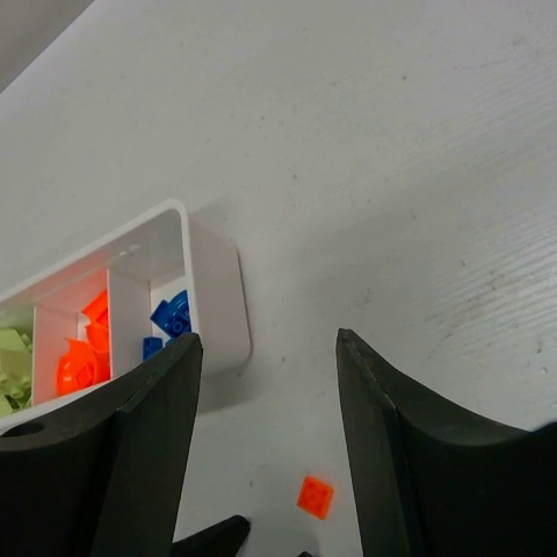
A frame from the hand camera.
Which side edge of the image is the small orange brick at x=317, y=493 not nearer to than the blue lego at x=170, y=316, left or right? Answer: left
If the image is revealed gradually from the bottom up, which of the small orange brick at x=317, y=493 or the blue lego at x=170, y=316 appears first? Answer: the small orange brick
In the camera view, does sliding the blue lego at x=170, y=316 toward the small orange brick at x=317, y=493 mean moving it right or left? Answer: right
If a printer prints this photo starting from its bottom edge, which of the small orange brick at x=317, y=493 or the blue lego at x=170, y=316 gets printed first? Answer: the small orange brick
